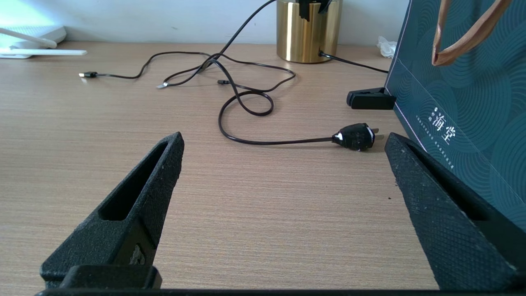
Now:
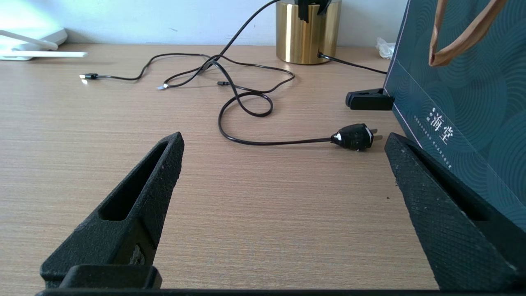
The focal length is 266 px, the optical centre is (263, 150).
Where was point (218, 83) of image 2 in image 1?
[219, 81]
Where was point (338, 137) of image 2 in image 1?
[340, 137]
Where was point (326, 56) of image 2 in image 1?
[327, 54]
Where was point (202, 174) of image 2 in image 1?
[203, 174]
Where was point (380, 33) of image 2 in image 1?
[381, 31]
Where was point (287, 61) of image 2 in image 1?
[288, 60]
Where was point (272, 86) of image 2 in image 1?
[272, 84]
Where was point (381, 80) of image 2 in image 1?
[383, 79]
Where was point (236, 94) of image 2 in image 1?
[237, 93]
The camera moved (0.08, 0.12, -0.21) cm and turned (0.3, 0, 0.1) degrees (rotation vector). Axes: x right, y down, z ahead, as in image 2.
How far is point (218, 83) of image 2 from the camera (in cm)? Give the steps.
Same point in image 1: (219, 81)
Lens distortion: small
With the camera's turn undone = (219, 81) rotated by (-0.3, 0, -0.1) degrees = (219, 83)
Shift in x = 219 − 218 = 1 px, too small to triangulate
Estimated depth ≈ 42.8 cm
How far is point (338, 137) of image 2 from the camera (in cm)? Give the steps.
Same point in image 1: (340, 137)
Lens distortion: small
With the camera's turn undone = (340, 137) rotated by (-0.3, 0, -0.1) degrees = (340, 138)
Shift in x = 340 − 338 = 2 px, too small to triangulate
Estimated depth ≈ 29.6 cm
